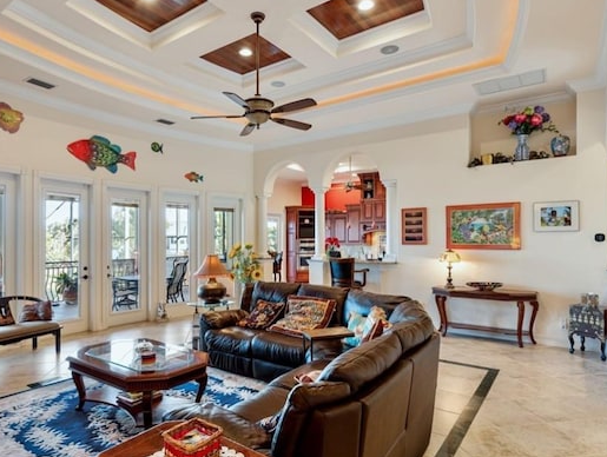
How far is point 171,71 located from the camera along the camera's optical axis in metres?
4.95

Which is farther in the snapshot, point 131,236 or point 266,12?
point 131,236

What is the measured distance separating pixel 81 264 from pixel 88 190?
1084mm

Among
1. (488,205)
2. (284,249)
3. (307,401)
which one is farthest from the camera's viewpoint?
(284,249)

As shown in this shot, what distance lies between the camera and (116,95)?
16.9 feet

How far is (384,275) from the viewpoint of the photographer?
6.52 metres

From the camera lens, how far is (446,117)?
19.6 feet

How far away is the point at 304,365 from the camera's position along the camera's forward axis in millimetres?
3203

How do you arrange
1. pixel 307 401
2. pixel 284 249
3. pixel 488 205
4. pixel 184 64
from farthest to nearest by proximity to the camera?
1. pixel 284 249
2. pixel 488 205
3. pixel 184 64
4. pixel 307 401

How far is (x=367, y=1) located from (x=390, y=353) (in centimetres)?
323

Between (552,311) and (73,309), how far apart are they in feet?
21.3

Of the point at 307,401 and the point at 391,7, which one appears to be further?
the point at 391,7

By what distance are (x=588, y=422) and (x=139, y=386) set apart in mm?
3327

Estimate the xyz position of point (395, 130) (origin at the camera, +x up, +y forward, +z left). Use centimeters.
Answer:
(153, 645, -142)

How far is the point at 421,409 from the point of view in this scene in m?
2.36

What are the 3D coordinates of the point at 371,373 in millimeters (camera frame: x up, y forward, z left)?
(-621, 1731, -288)

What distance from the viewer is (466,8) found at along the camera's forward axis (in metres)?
3.80

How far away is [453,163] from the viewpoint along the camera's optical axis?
19.6 feet

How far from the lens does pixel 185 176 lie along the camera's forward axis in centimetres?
695

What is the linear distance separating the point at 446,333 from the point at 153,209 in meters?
4.85

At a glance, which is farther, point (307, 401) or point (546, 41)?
point (546, 41)

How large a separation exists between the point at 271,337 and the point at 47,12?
12.0 feet

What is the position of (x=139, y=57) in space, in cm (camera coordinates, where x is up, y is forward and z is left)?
(195, 456, 187)
